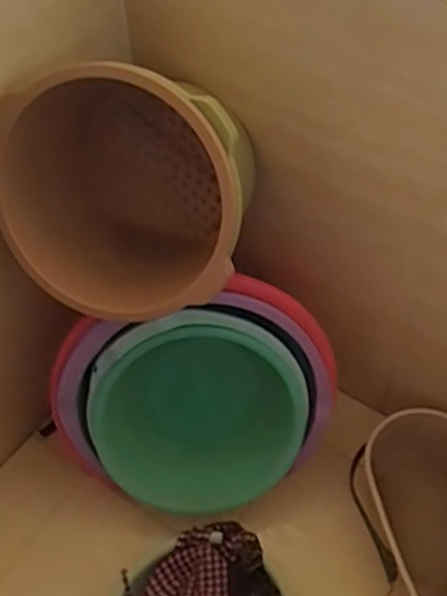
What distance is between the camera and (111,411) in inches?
48.30

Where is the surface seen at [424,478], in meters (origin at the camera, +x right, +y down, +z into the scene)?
(0.427, 0.379, 1.412)

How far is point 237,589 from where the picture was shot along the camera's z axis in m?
1.15

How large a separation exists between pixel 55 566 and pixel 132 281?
1.722 ft

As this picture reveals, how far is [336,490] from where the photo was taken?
132.5 cm

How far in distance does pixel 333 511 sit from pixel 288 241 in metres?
0.53

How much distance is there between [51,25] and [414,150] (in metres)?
0.60

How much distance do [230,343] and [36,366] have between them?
1.233ft

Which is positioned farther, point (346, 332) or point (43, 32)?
point (346, 332)

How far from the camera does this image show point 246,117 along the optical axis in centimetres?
120.3

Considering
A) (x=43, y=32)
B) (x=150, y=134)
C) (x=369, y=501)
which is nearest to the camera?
(x=43, y=32)

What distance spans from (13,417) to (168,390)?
325mm

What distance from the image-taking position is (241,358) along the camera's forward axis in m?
1.21

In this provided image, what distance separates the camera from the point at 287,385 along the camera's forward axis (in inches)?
48.02

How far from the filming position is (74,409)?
122.3 centimetres

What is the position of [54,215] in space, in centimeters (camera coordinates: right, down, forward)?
(-26.7, -13.5, 109.2)

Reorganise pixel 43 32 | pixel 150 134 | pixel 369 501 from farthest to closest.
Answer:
1. pixel 369 501
2. pixel 150 134
3. pixel 43 32

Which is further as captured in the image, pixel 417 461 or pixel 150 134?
pixel 417 461

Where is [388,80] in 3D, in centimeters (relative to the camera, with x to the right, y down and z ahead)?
(23.3, -30.8, 89.2)

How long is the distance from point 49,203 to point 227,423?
0.51m

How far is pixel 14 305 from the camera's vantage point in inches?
46.09

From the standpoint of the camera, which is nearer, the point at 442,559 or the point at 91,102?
the point at 91,102

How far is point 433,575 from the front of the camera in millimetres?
1376
